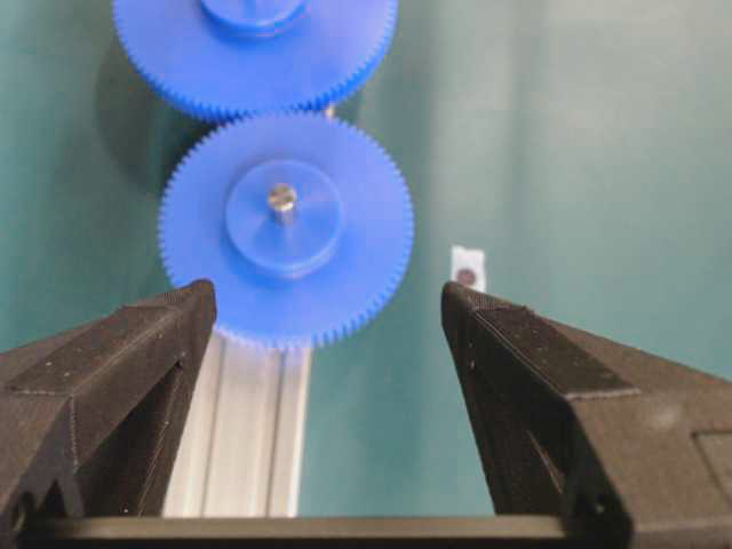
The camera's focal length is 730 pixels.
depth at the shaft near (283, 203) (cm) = 32.8
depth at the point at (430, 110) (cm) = 43.7
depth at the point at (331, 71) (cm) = 38.6
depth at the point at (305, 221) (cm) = 34.0
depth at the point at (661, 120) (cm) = 43.5
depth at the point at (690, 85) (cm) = 44.5
